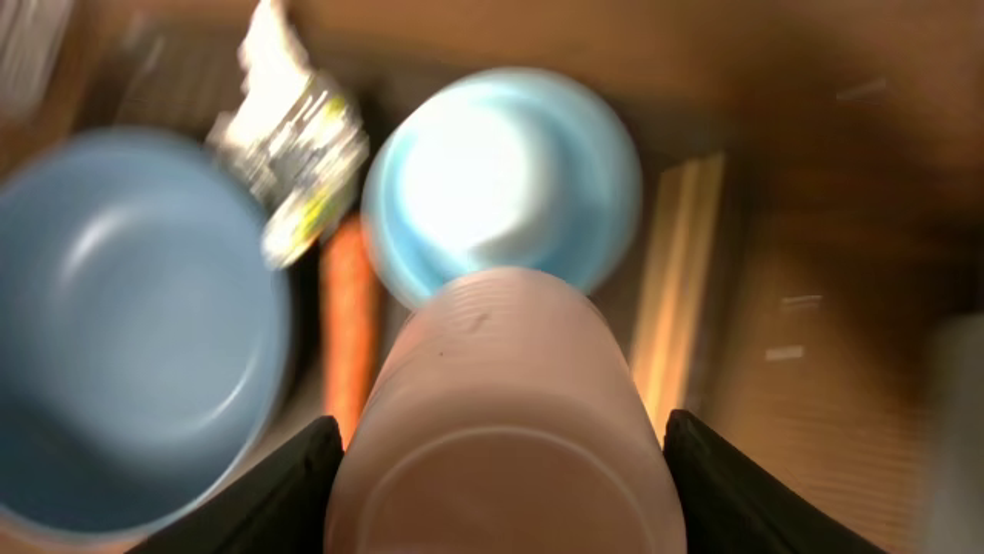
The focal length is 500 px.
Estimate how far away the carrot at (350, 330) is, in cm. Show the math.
True span ≈ 2.9 cm
Edges: (323, 330), (378, 330)
Apparent span = 378 - 323 = 55 px
Distance from the camera = focal length * true span / apparent span = 500 * 2.9 / 55 = 26.4 cm
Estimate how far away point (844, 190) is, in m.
0.27
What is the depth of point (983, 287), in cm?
25.1
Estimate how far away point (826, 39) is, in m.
0.28
